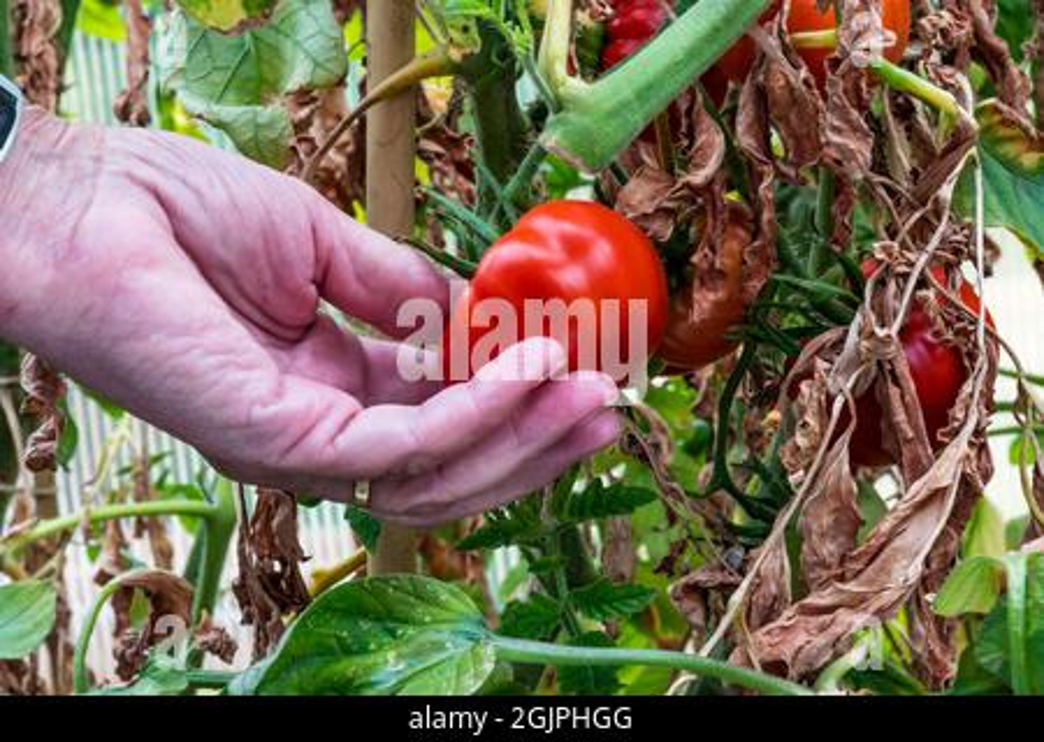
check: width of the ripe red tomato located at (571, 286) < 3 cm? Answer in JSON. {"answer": false}
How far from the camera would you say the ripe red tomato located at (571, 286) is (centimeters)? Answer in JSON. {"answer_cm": 75.0}
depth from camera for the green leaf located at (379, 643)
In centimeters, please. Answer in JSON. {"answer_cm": 74.9}
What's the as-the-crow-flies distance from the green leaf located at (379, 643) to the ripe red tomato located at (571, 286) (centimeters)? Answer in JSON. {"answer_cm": 12.3}
